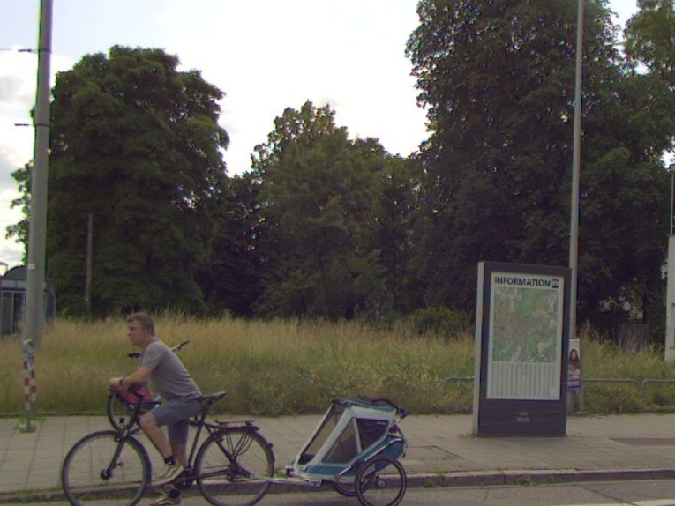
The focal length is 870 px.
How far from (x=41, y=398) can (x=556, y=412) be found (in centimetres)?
750

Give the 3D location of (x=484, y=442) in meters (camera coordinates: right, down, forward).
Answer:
(1.79, 2.21, 10.28)

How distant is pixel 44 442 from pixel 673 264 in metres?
26.0

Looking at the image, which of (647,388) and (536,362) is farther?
(647,388)

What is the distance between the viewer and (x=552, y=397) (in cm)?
1217

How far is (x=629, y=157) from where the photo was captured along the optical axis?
3298 centimetres

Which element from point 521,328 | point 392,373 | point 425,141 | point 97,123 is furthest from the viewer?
point 97,123

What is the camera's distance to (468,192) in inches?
1352

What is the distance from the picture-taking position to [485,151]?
3480 centimetres

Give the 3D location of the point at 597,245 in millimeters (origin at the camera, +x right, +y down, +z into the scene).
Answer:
(9843, -279, 32262)

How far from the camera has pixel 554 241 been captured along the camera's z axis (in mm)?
32962

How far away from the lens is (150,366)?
7.49 metres

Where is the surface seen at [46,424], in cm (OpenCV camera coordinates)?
(-357, 205, 1088)

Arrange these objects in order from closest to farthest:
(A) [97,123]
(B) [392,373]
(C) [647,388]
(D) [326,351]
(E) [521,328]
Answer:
(E) [521,328]
(B) [392,373]
(C) [647,388]
(D) [326,351]
(A) [97,123]

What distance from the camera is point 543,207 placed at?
33315 mm

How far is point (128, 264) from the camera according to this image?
58097 mm

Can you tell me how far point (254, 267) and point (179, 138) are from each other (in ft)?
43.1

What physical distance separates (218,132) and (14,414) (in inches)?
1935

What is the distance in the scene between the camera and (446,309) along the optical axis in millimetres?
44675

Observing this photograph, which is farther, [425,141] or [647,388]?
[425,141]

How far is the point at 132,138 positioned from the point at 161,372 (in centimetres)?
5069

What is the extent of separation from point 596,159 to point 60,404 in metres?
24.3

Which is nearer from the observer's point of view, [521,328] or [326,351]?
[521,328]
